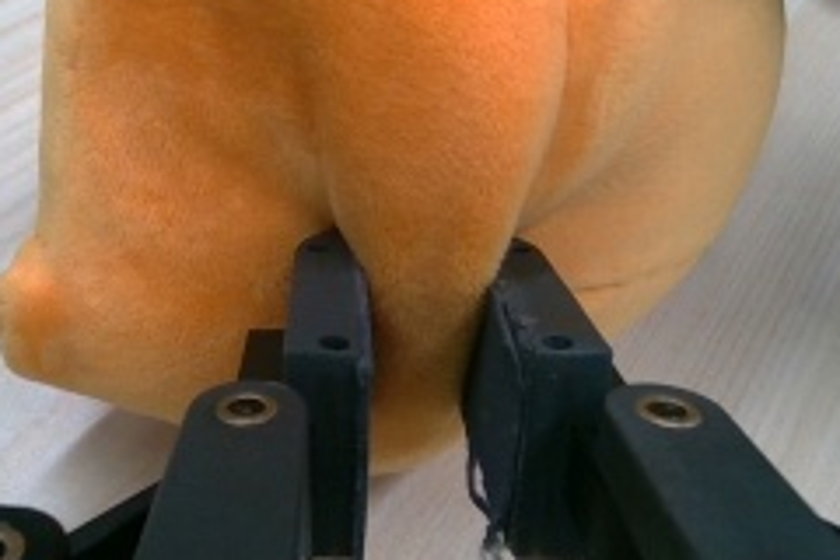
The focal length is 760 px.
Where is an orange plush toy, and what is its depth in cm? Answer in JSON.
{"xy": [414, 40], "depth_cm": 7.9}
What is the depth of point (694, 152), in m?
0.108
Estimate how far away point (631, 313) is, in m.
0.133
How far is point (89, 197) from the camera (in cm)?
9.9
